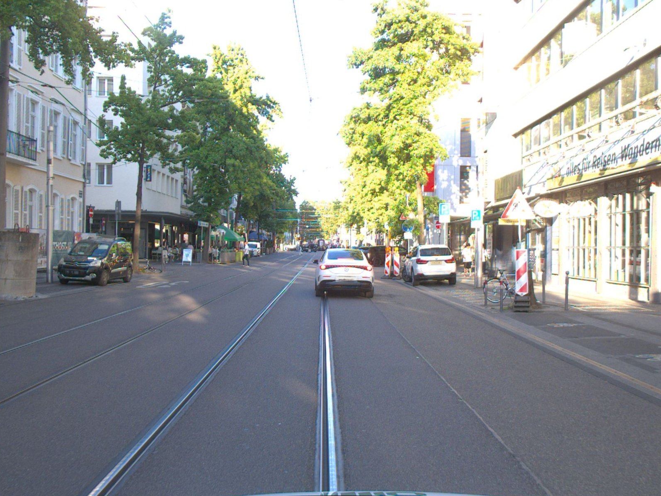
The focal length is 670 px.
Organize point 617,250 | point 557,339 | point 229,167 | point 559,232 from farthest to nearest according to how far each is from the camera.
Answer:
point 229,167 → point 559,232 → point 617,250 → point 557,339

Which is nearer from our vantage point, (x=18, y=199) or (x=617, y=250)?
(x=617, y=250)

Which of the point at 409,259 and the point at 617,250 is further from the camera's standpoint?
the point at 409,259

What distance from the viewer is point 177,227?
63782 millimetres

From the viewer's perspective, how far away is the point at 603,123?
19.0 metres

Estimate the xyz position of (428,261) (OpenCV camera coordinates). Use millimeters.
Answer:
(4242, 572, 28881)

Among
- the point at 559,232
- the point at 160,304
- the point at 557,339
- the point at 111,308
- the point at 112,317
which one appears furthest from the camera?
the point at 559,232

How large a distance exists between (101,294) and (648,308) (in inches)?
622

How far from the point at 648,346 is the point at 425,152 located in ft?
79.5

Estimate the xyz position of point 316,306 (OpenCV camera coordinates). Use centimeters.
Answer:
(-35, 143, 1699)

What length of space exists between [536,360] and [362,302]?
9234mm

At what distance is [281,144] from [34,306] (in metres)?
57.9

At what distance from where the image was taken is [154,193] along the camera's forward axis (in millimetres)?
54518

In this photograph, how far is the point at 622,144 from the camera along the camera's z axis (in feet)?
65.2

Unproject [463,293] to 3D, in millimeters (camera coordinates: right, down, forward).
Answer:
(4702, 1531, 23578)

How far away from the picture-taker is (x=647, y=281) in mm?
19539

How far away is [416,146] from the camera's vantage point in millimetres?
34647

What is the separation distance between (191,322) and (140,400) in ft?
22.3

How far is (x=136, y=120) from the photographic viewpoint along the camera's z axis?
34510 mm

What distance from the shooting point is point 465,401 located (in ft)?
21.7

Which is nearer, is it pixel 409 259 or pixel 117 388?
pixel 117 388

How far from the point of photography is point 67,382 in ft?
24.5

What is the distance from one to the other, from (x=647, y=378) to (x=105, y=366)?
689 cm
